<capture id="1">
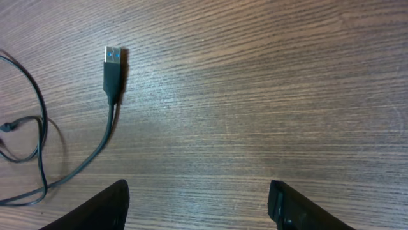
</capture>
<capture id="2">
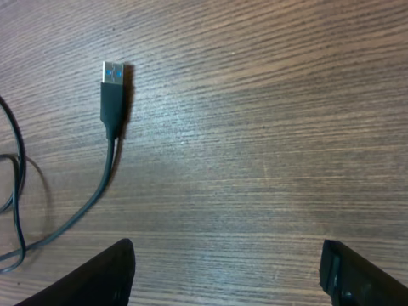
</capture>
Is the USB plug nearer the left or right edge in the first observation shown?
left
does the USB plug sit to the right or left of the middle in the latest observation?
left
